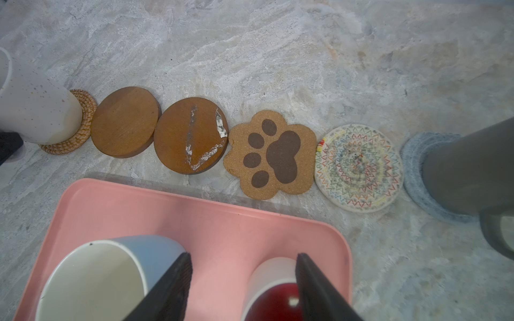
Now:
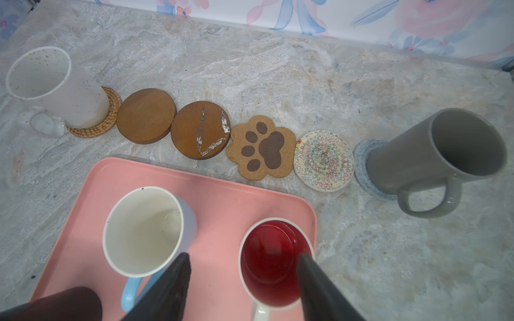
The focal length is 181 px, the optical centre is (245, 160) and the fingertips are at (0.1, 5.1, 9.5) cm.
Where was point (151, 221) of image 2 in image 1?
[121, 270]
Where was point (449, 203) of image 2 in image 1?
out of view
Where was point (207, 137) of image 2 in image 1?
[198, 145]
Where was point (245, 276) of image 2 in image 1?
out of view
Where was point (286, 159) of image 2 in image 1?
[304, 168]
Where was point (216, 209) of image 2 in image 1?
[213, 241]
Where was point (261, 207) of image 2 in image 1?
[272, 238]
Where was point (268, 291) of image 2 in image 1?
out of view
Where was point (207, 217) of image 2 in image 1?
[203, 250]
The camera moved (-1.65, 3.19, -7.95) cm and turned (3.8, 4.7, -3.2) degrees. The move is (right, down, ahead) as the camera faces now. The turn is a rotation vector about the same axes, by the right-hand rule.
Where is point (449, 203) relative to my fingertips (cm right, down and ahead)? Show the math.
Match in image 1: out of view, so can't triangulate
Depth by eye: about 19.9 cm
Right of the camera: about 22.6 cm
Down from the camera: about 4.4 cm
Offset = (right, down, depth) - fingertips = (22.6, 4.4, 19.9) - (0.1, 5.1, 9.5) = (22.5, -0.7, 10.4) cm
Is that point where the fingertips would close? no
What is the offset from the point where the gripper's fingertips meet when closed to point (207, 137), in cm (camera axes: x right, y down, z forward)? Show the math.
Match in image 1: (198, 145)
Lens distortion: small
Without the rotation = (198, 145) rotated by (-3.8, -4.7, 3.2) degrees = (183, 154)
Parallax in x = 183 - 207 = -24 px
Pixels from centre = 183 - 245 = -62 px
Depth = (focal length * move right - pixels from centre * move ahead) / parallax = (181 * (-1.65) - (-62) * (-7.95)) / (-24) = (-298.65 - 492.9) / (-24) = -791.55 / (-24) = 33.0 cm
Right of the camera: about -7.0 cm
Down from the camera: about -3.9 cm
Offset = (right, down, depth) - fingertips = (-7.0, -3.9, 33.0) - (0.1, 5.1, 9.5) = (-7.1, -9.0, 23.5) cm
Is that point where the fingertips would close? no
